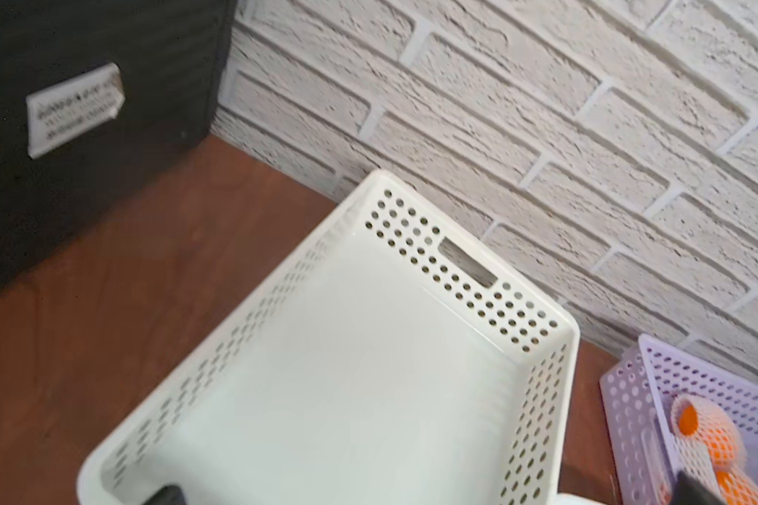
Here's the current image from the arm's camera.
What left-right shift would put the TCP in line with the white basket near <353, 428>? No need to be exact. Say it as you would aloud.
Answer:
six centimetres to the left
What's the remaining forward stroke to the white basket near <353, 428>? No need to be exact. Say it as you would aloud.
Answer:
twenty-two centimetres
